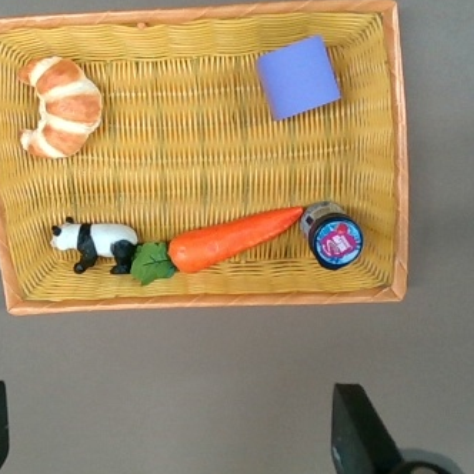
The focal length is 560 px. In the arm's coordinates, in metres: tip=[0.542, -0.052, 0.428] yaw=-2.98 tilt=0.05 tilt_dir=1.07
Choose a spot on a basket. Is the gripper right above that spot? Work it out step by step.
Basket: at (189, 152)
Where the gripper would land: (208, 213)
Offset right in the picture ≈ -0.019 m
Offset up in the picture ≈ 0.065 m
Picture right, in the arm's axes = (cos(yaw), sin(yaw)) = (cos(-2.98), sin(-2.98)) = (-0.987, -0.161)
Picture up, in the arm's axes = (-sin(yaw), cos(yaw)) = (0.161, -0.987)
Move = offset right × picture right + offset up × picture up = -0.019 × (-0.987, -0.161) + 0.065 × (0.161, -0.987) = (0.029, -0.061) m
Target = tip + move = (0.542, -0.052) + (0.029, -0.061) = (0.571, -0.113) m
Length of the move = √(0.029² + (-0.061)²) = 0.068 m
Lined up (within 0.02 m)? 0.068 ≥ 0.02, so no
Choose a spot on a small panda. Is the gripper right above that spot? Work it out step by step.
Small panda: at (109, 240)
Where the gripper would land: (208, 213)
Offset right in the picture ≈ -0.100 m
Offset up in the picture ≈ -0.022 m
Picture right, in the arm's axes = (cos(yaw), sin(yaw)) = (cos(-2.98), sin(-2.98)) = (-0.987, -0.161)
Picture up, in the arm's axes = (-sin(yaw), cos(yaw)) = (0.161, -0.987)
Move = offset right × picture right + offset up × picture up = -0.100 × (-0.987, -0.161) + (-0.022) × (0.161, -0.987) = (0.095, 0.038) m
Target = tip + move = (0.542, -0.052) + (0.095, 0.038) = (0.637, -0.014) m
Length of the move = √(0.095² + 0.038²) = 0.102 m
Lined up (within 0.02 m)? 0.102 ≥ 0.02, so no
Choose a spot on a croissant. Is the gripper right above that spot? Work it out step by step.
Croissant: at (67, 94)
Where the gripper would land: (208, 213)
Offset right in the picture ≈ -0.129 m
Offset up in the picture ≈ 0.123 m
Picture right, in the arm's axes = (cos(yaw), sin(yaw)) = (cos(-2.98), sin(-2.98)) = (-0.987, -0.161)
Picture up, in the arm's axes = (-sin(yaw), cos(yaw)) = (0.161, -0.987)
Move = offset right × picture right + offset up × picture up = -0.129 × (-0.987, -0.161) + 0.123 × (0.161, -0.987) = (0.147, -0.101) m
Target = tip + move = (0.542, -0.052) + (0.147, -0.101) = (0.689, -0.153) m
Length of the move = √(0.147² + (-0.101)²) = 0.178 m
Lined up (within 0.02 m)? 0.178 ≥ 0.02, so no
